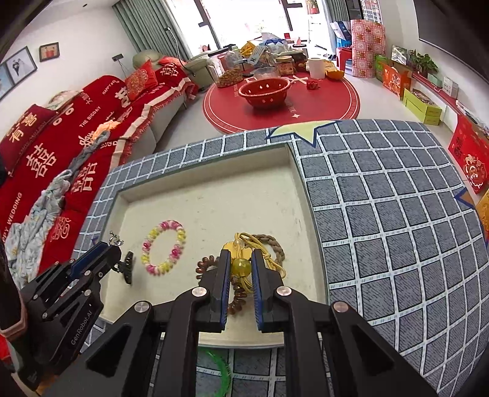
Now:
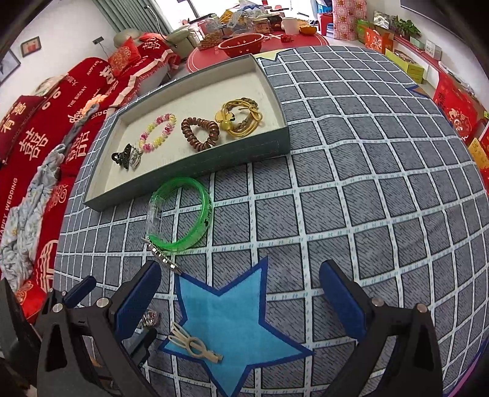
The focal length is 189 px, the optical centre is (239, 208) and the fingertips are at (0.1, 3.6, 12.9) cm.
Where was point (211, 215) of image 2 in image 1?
[230, 383]
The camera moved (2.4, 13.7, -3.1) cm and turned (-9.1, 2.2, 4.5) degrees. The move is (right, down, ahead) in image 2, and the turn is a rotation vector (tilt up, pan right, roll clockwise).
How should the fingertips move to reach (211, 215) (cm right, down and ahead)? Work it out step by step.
Same point in image 1: (230, 383)
Lens distortion: too large to triangulate
Depth by eye ≈ 17.4 cm
Right of the camera = (x - centre x) × depth / focal length = (211 - 239) × 17.4 / 189 = -2.6 cm
Down from the camera = (y - centre y) × depth / focal length = (215 - 208) × 17.4 / 189 = 0.6 cm
Offset = (right, down, depth) - fingertips = (-2.6, 0.6, 17.4) - (0.1, 3.6, 12.9) = (-2.7, -3.0, 4.5) cm
Between the fingers? no
